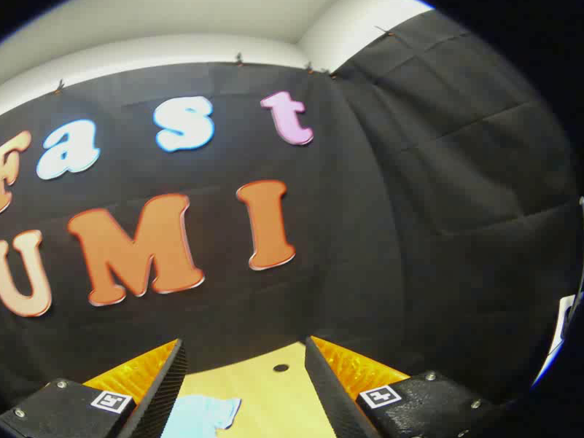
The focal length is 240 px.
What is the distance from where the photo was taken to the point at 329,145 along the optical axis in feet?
3.033

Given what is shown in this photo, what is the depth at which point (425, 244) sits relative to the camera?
70.2 centimetres

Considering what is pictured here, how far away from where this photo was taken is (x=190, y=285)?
1.974ft

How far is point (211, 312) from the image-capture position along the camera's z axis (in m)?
0.633

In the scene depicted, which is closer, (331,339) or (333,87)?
(331,339)

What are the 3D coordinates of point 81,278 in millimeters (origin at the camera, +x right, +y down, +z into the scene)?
(-584, 181, 436)

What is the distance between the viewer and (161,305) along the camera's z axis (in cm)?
55.5

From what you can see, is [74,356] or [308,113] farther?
[308,113]

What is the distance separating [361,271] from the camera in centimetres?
78.1

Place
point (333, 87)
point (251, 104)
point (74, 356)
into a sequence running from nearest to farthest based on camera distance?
point (74, 356)
point (251, 104)
point (333, 87)

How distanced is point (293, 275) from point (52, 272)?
31.15 inches

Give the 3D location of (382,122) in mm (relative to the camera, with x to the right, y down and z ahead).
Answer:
(380, -436, 812)

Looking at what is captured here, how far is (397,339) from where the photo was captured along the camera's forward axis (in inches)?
26.75

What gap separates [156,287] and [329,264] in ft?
1.954

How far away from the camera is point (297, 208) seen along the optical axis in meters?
0.816

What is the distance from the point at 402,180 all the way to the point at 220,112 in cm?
69.5

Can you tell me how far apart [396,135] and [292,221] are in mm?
544

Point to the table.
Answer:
(281, 425)
